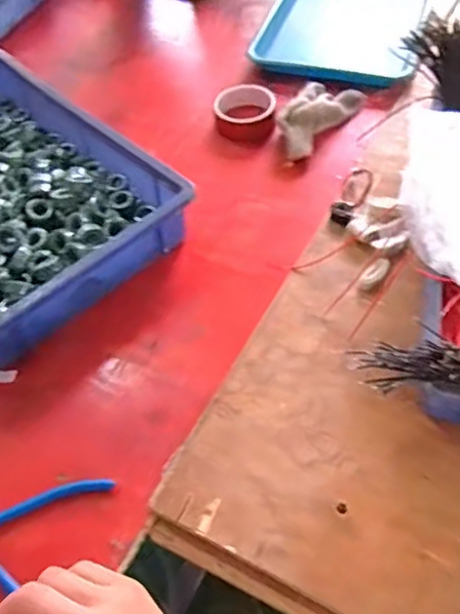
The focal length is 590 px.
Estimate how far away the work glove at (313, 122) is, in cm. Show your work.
Edge pixels: (286, 159), (361, 91)
Real size ≈ 13.7 cm
Size in the image = √((361 − 286)² + (159 − 91)²) = 101 px
Depth = focal length × real size / size in the image = 590 × 13.7 / 101 = 80.0 cm
